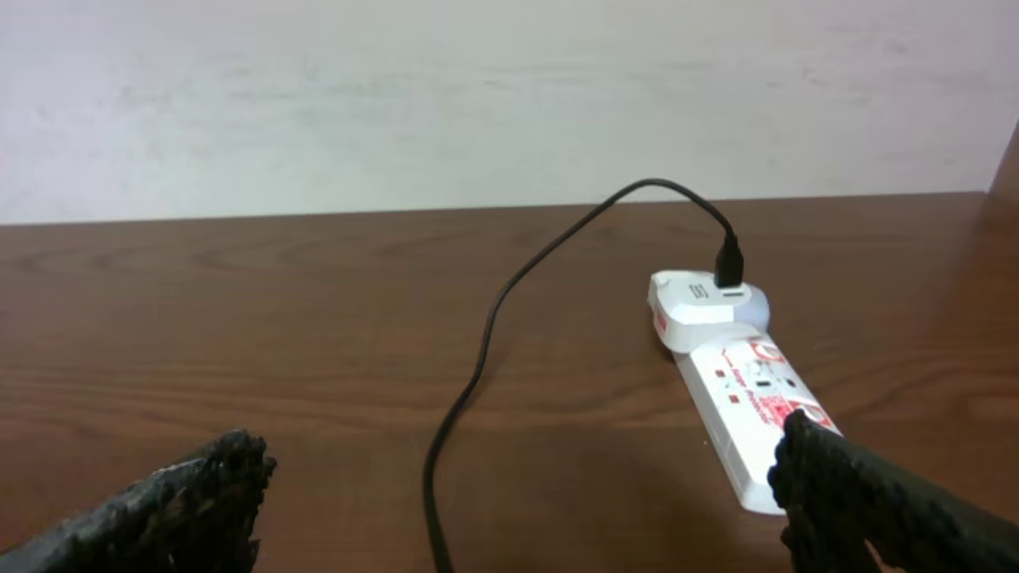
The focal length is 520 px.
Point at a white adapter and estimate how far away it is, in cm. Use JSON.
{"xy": [749, 389], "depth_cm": 30.4}
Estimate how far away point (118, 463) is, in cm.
30.7
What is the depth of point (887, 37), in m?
0.525
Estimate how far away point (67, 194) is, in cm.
60.7
